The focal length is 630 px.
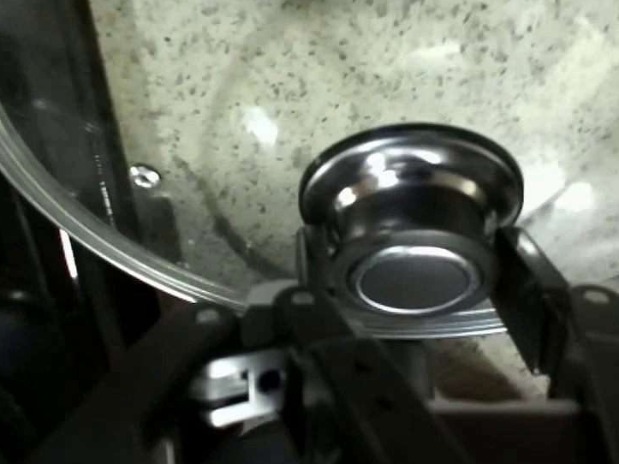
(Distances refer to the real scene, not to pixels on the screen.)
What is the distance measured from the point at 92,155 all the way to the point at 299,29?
0.116 m

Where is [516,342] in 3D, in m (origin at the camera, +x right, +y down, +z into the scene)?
(0.049, 0.026, 0.152)

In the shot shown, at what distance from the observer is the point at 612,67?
0.862ft

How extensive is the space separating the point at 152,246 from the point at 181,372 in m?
0.236

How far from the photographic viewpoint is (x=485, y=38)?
0.859 feet

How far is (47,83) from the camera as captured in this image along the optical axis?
272 millimetres

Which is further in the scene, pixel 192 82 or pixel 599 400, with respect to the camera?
pixel 192 82

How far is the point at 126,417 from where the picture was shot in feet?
0.302

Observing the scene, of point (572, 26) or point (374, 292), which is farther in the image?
point (572, 26)

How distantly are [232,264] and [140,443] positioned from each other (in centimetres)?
24.3

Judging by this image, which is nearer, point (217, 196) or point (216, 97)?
point (216, 97)

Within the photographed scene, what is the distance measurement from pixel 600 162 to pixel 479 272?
16.6 cm

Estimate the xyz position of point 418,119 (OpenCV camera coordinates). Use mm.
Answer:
(49, -51, 282)

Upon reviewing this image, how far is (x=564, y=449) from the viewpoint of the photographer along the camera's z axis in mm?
90

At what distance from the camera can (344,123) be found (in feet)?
0.939

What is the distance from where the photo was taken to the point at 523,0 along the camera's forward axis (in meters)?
0.253

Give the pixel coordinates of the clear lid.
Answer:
[367, 63]

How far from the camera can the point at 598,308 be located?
0.122 m
